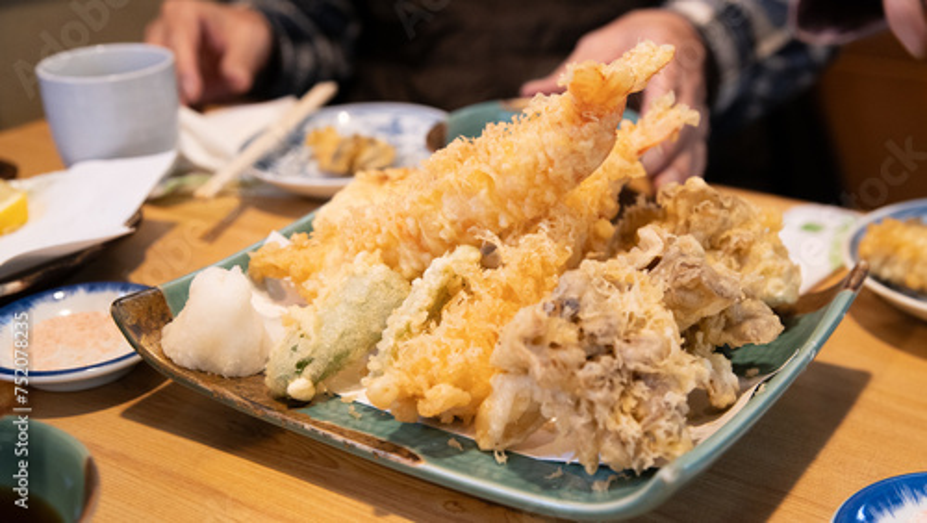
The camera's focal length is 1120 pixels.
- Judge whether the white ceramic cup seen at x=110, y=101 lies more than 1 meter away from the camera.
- no
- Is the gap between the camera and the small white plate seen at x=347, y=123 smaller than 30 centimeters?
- no
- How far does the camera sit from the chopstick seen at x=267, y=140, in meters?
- 0.661 meters or so.
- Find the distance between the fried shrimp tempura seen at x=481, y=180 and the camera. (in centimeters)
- Roughly 44.3 centimeters.
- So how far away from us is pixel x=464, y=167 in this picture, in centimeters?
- That's 44.6 centimeters.
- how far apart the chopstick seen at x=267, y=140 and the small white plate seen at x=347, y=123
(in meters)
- That's roughly 0.073 meters.
